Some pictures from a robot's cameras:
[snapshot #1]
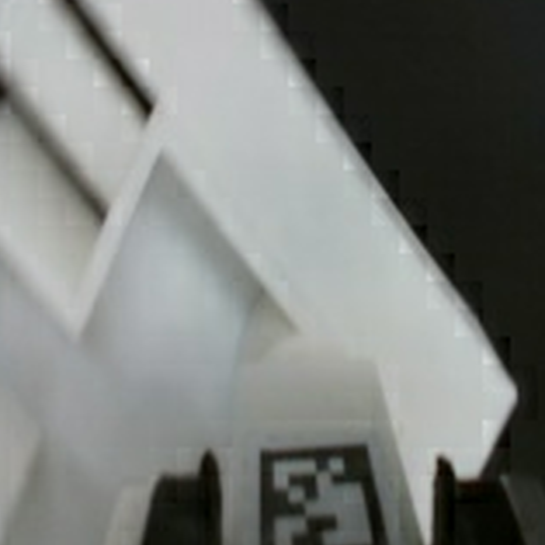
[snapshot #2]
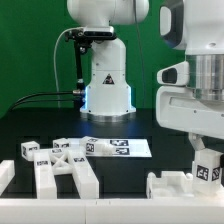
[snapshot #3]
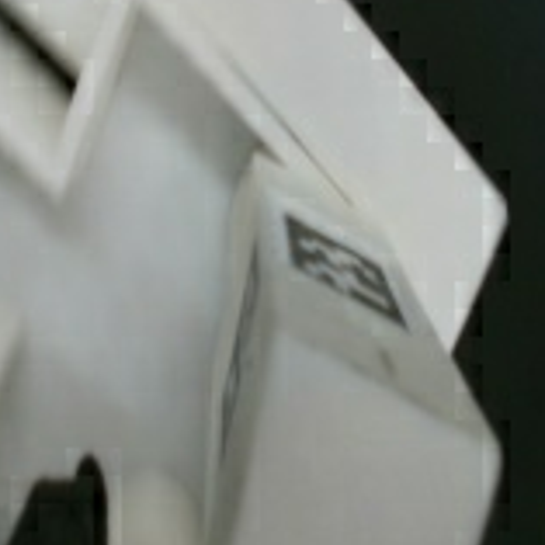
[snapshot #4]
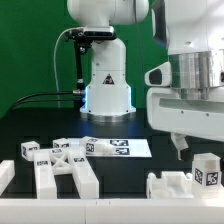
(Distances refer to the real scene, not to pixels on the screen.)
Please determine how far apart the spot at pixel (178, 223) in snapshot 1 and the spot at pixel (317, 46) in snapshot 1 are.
Approximately 4.7 centimeters.
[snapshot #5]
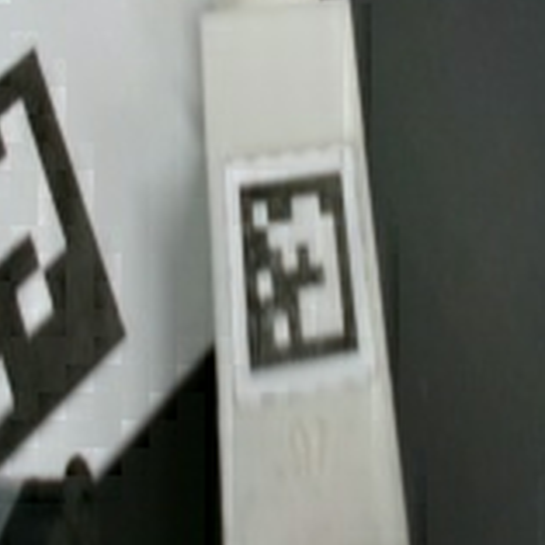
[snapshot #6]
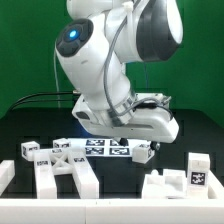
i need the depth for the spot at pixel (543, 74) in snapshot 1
The depth is 14.6 centimeters.
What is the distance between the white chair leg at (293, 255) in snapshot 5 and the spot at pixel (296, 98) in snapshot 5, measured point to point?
The distance is about 1.8 centimeters.
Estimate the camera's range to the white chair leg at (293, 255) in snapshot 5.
The depth is 10.1 centimeters.
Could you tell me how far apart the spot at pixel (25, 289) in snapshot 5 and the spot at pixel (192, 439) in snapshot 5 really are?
Best guess: 4.3 centimeters.
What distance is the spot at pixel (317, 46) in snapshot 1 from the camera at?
The camera is 14.4 centimeters from the spot at pixel (317, 46) in snapshot 1.
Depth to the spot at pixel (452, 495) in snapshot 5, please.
About 12.5 centimeters.
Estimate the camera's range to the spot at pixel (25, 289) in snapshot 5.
Close to 12.8 centimeters.
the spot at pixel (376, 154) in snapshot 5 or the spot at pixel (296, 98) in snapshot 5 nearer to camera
The spot at pixel (296, 98) in snapshot 5, I think.
